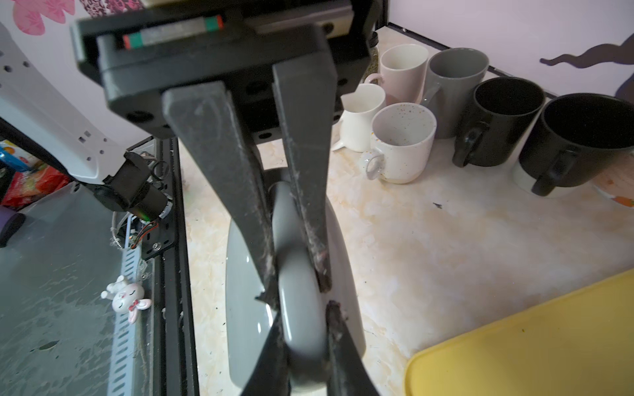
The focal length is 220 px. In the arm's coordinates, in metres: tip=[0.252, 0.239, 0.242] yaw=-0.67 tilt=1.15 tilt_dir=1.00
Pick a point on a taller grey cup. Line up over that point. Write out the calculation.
Taller grey cup: at (456, 68)
Spot straight below the gripper: (305, 314)
Offset right in the image ≈ 0.231 m
Offset up in the image ≈ 0.354 m
Image right, in the arm's axes = (cos(yaw), sin(yaw)) = (cos(-0.67), sin(-0.67)) = (0.784, -0.621)
Image up, in the arm's axes = (-sin(yaw), cos(yaw)) = (0.621, 0.784)
Move = offset right × image right + offset up × image up = 0.231 × (0.784, -0.621) + 0.354 × (0.621, 0.784) = (0.401, 0.134) m
New position = tip + move = (0.252, 0.239) + (0.401, 0.134) = (0.653, 0.373) m
Distance to move = √(0.401² + 0.134²) = 0.423 m
Lined up before the move (within 0.02 m)? 0.423 ≥ 0.02, so no
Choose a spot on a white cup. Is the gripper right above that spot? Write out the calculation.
White cup: at (404, 124)
Spot straight below the gripper: (305, 314)
Offset right in the image ≈ 0.133 m
Offset up in the image ≈ 0.286 m
Image right, in the arm's axes = (cos(yaw), sin(yaw)) = (cos(-0.67), sin(-0.67)) = (0.784, -0.621)
Image up, in the arm's axes = (-sin(yaw), cos(yaw)) = (0.621, 0.784)
Move = offset right × image right + offset up × image up = 0.133 × (0.784, -0.621) + 0.286 × (0.621, 0.784) = (0.282, 0.142) m
New position = tip + move = (0.252, 0.239) + (0.282, 0.142) = (0.534, 0.381) m
Distance to move = √(0.282² + 0.142²) = 0.316 m
Lined up (within 0.02 m)? 0.316 ≥ 0.02, so no
